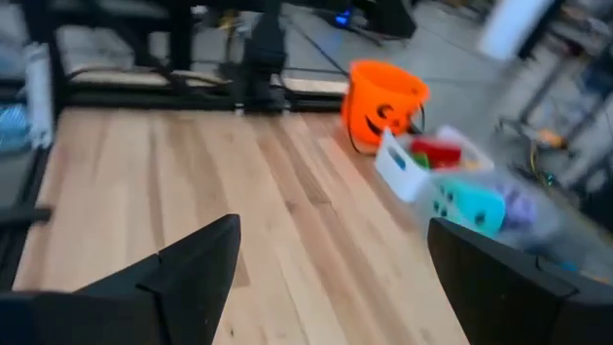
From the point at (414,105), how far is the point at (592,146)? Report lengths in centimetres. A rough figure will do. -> Looks like 345 centimetres.
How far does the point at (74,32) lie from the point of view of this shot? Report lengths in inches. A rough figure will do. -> Around 30 inches.
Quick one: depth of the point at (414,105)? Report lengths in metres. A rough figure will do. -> Estimated at 0.65 metres.
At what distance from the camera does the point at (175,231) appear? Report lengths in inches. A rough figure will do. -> About 16 inches from the camera.
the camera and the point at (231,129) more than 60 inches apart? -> no
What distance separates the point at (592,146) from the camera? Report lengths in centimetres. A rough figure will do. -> Around 301 centimetres.
